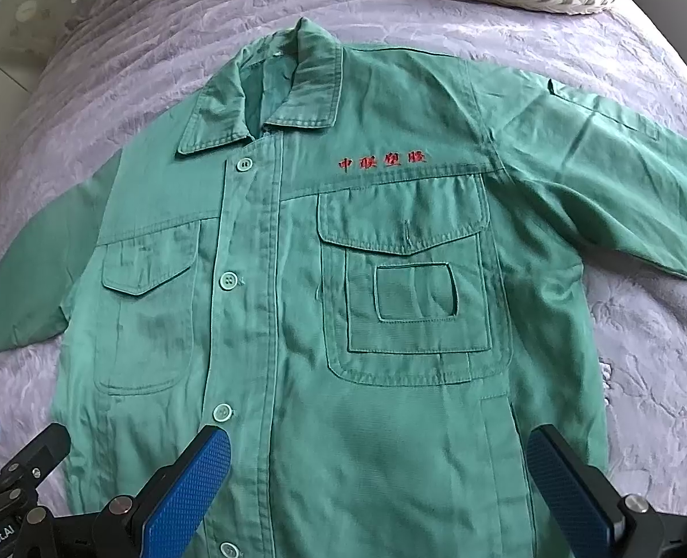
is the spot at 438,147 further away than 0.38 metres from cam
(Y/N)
N

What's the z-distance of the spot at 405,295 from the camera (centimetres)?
Roughly 26.7 centimetres from the viewpoint.

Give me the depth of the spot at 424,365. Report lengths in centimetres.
That's 24.3 centimetres.

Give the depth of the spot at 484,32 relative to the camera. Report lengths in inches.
Roughly 14.2 inches.

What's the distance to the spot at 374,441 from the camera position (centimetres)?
Around 22.1 centimetres.

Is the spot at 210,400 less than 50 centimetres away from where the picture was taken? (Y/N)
Y

